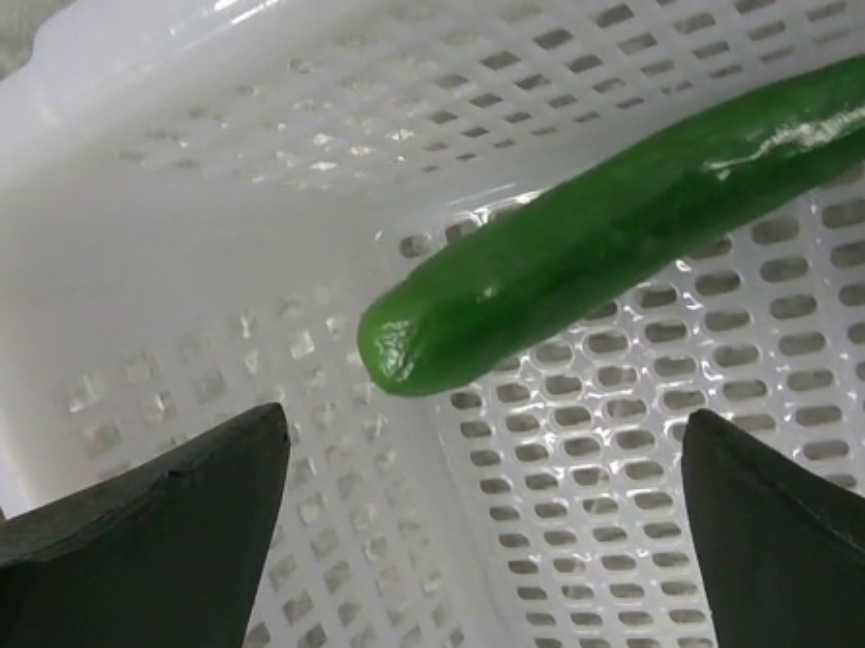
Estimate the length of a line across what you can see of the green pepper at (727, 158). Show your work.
Physical size ≈ 2.4 cm
Edges: (705, 113), (755, 216)
Size in pixels = √((755 − 705)² + (216 − 113)²) = 114 px
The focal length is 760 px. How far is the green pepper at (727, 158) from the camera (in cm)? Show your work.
Distance from the camera = focal length × physical size / size in pixels = 760 × 2.4 / 114 = 16.0 cm
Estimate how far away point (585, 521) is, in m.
0.223
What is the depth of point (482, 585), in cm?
24.1
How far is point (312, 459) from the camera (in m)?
0.202
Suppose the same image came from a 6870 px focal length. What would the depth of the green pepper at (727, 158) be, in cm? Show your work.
Distance from the camera = focal length × physical size / size in pixels = 6870 × 2.4 / 114 = 144.6 cm
